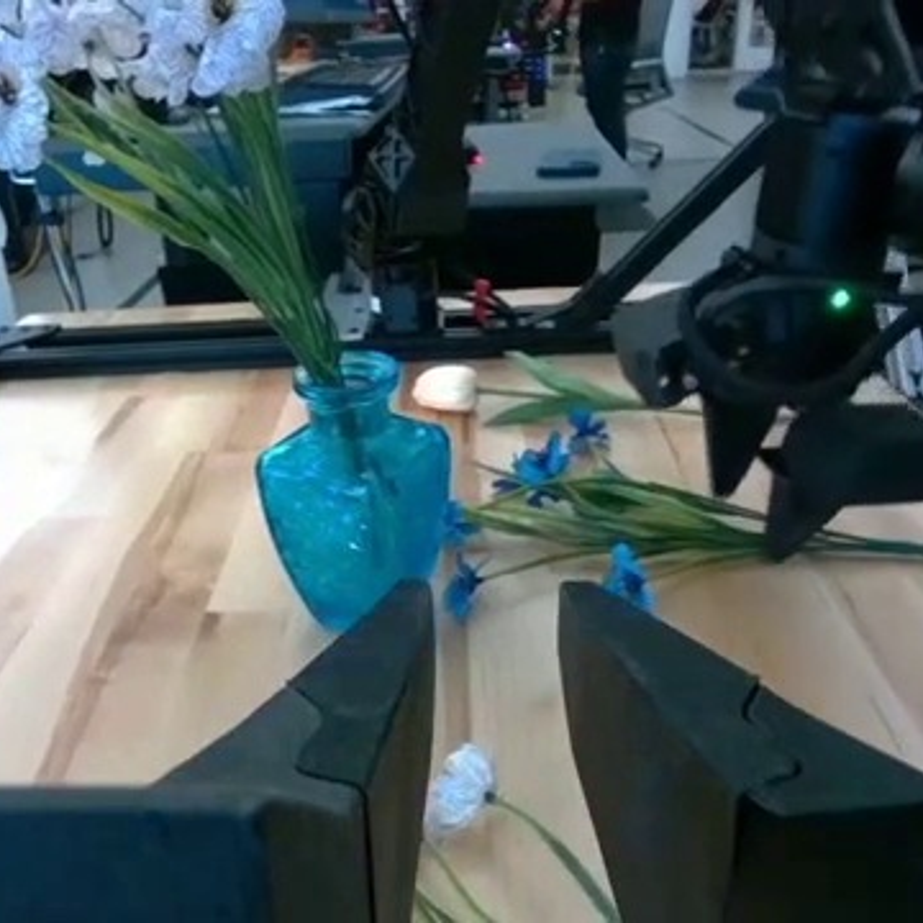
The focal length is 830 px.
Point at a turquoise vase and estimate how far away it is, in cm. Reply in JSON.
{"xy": [355, 473], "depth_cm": 35.4}
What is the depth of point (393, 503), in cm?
35.8
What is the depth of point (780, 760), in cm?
6.2
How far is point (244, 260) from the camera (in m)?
0.312
